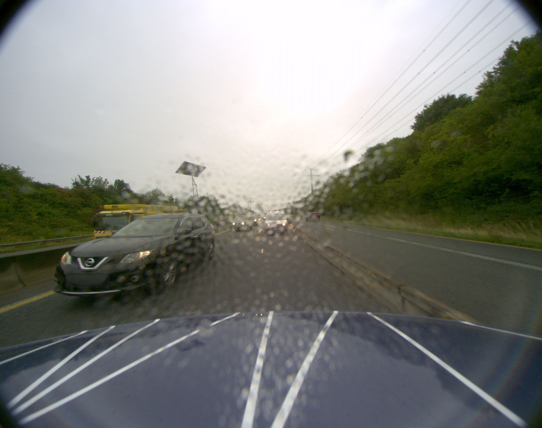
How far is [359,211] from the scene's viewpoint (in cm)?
2771

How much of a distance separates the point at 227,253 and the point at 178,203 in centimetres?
6428

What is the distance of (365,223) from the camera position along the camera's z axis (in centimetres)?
2031

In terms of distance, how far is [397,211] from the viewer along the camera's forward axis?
63.9ft

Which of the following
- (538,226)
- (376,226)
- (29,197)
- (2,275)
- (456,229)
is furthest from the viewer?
(29,197)

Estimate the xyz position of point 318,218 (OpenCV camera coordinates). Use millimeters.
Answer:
(7307, 373, 29860)

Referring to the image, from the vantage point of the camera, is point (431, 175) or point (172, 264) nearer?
point (172, 264)

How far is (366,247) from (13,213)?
128 ft

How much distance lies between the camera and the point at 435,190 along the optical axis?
14880 mm

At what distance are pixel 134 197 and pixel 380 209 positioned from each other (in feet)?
174

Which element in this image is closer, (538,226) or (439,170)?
(538,226)

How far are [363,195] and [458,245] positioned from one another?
1842cm

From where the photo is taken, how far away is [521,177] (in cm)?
940

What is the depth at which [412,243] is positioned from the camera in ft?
29.9

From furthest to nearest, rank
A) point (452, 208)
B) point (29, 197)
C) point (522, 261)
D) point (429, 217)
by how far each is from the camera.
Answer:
point (29, 197) → point (429, 217) → point (452, 208) → point (522, 261)

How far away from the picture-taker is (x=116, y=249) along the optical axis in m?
3.90

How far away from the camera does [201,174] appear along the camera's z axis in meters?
19.7

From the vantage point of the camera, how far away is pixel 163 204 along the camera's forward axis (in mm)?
54110

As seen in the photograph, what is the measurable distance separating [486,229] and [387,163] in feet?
51.4

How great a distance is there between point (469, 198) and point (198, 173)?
70.9 ft

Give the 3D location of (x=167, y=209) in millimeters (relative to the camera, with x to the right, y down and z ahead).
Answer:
(-9301, -547, 16959)

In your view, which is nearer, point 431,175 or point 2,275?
point 2,275

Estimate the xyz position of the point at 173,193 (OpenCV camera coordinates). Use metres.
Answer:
(-33.84, -7.74, 65.27)
